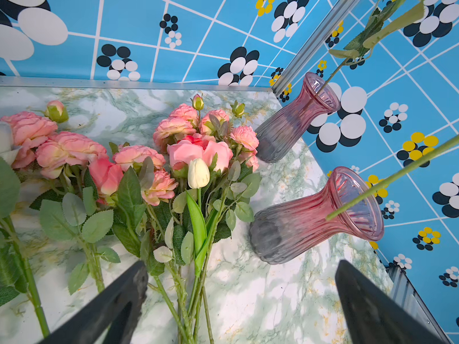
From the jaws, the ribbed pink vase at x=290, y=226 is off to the right as seen in the photo.
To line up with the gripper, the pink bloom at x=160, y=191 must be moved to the right in this image.
